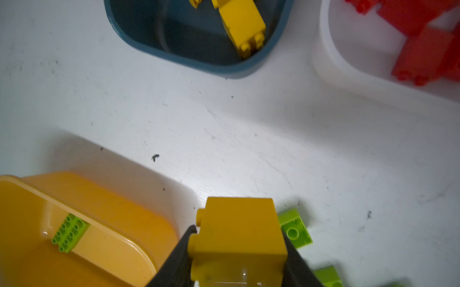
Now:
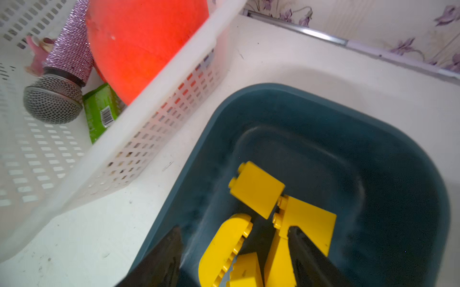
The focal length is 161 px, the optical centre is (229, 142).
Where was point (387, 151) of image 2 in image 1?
out of view
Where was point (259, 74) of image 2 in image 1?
out of view
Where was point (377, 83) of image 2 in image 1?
out of view
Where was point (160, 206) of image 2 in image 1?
out of view
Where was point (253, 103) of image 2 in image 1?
out of view
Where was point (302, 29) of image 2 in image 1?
out of view
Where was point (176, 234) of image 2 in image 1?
on the gripper
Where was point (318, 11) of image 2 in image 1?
out of view
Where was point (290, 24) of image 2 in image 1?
out of view
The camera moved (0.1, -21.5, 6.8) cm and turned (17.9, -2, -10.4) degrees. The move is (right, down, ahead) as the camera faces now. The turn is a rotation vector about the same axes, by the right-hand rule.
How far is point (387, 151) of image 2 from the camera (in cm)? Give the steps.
In image 1: out of view, so can't triangulate
Estimated depth ≈ 11.9 cm
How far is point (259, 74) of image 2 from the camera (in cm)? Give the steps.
In image 1: out of view, so can't triangulate
Estimated depth ≈ 20.8 cm
